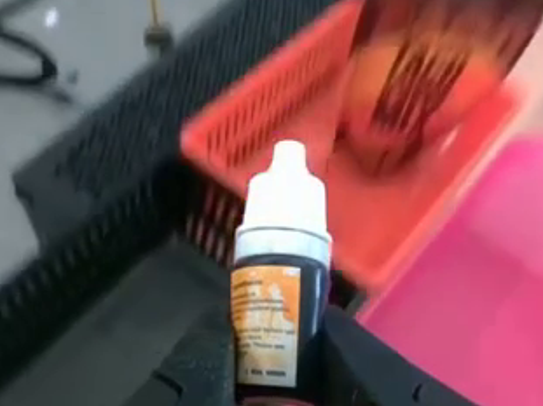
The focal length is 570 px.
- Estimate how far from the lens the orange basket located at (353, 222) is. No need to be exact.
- 31cm
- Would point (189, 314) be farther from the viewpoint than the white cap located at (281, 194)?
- Yes
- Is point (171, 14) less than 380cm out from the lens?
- Yes
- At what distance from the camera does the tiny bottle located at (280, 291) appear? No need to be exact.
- 9cm
